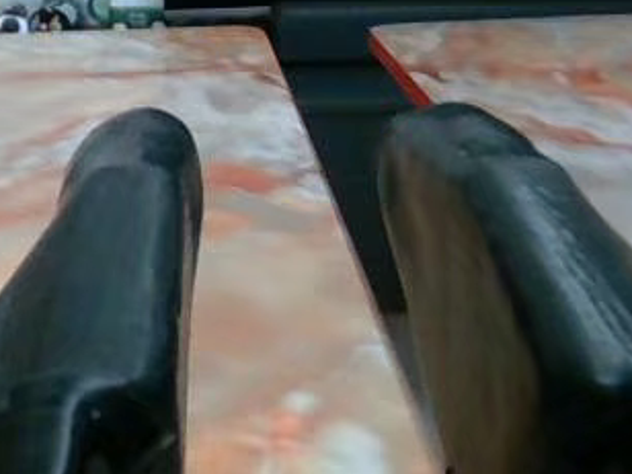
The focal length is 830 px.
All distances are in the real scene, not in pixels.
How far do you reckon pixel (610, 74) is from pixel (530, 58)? 2.8 inches
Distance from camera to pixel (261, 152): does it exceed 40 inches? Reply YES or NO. NO
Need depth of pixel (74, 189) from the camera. 3.1 inches
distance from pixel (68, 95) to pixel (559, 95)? 15.2 inches
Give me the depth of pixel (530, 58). 30.1 inches
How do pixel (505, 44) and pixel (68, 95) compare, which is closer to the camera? pixel (68, 95)
